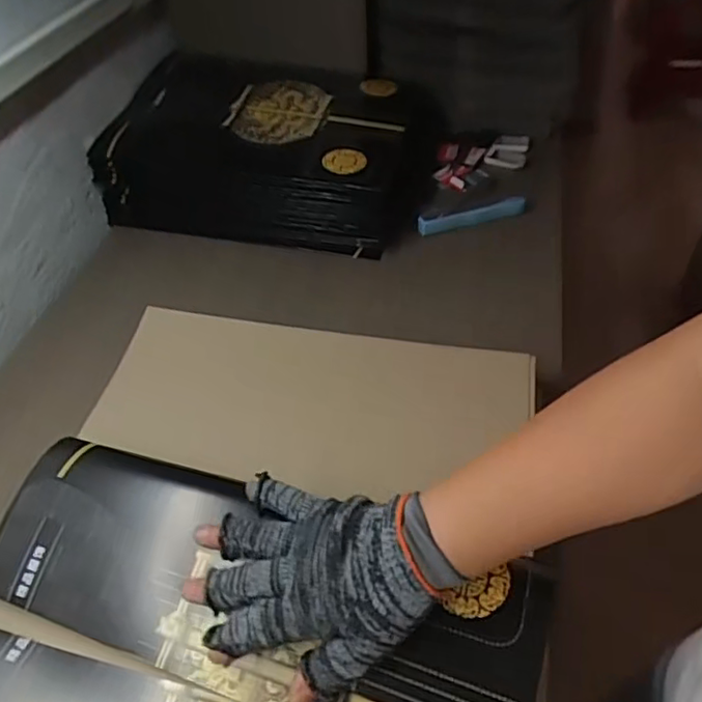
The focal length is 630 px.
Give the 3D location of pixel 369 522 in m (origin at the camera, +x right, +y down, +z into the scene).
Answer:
(0.012, 0.109, 0.404)

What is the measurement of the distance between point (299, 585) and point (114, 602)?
0.150m

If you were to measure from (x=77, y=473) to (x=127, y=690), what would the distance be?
0.160m

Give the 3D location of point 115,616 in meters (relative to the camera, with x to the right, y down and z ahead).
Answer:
(-0.164, 0.185, 0.441)

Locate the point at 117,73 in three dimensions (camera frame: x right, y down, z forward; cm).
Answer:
(-31.2, -37.1, 83.9)

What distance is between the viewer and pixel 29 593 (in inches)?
17.72

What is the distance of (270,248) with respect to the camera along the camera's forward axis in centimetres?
81.6

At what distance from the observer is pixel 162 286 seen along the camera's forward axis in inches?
33.79

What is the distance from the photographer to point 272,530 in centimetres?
42.8

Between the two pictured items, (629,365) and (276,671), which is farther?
(276,671)

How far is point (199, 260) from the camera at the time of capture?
0.842 metres

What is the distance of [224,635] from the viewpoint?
39.4 cm

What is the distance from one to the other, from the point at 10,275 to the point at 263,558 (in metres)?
0.492

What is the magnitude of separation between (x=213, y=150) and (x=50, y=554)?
0.505m

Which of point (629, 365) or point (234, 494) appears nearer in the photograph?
point (629, 365)

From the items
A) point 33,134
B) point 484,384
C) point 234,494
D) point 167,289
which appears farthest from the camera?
point 167,289

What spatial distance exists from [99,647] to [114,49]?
75.2cm

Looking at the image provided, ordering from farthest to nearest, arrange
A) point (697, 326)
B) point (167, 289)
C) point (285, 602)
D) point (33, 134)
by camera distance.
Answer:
point (167, 289) → point (33, 134) → point (285, 602) → point (697, 326)

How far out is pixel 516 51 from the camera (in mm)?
854

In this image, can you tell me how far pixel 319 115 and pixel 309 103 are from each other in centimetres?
3.2

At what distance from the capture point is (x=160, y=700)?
41.1 cm

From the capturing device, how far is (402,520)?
39.0 centimetres

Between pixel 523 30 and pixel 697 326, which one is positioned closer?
pixel 697 326
